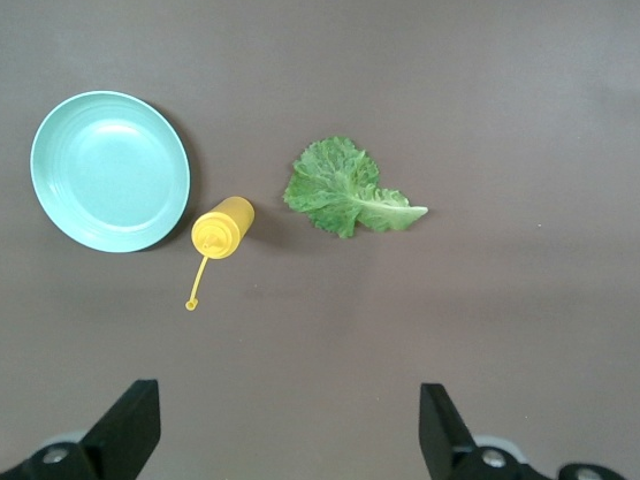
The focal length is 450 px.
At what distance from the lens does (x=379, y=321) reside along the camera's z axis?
611 mm

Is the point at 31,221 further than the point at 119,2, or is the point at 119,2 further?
the point at 31,221

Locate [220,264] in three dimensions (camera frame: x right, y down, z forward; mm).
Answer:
(-133, 32, 597)

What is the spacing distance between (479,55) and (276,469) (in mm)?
636

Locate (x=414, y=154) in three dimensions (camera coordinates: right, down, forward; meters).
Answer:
(0.120, -0.107, 0.558)

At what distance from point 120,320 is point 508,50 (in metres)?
0.615

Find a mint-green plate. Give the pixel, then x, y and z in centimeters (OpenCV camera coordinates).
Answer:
(111,172), at (-26.6, -8.7, 56.5)

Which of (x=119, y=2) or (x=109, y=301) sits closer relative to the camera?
(x=119, y=2)

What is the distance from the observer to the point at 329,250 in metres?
0.590

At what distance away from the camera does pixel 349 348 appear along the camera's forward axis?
2.038 ft

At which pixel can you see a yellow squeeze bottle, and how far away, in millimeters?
[220, 231], 431 millimeters

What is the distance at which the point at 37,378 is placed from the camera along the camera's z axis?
0.643m

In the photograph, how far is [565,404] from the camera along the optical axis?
635mm

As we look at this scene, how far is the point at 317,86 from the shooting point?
542 mm

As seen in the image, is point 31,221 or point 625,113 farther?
point 31,221

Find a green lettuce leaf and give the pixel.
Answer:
[349,188]

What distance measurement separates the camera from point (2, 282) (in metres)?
0.610

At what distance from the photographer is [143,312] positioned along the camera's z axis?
0.616m

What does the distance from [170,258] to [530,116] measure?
1.625 feet

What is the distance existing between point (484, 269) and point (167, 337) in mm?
443
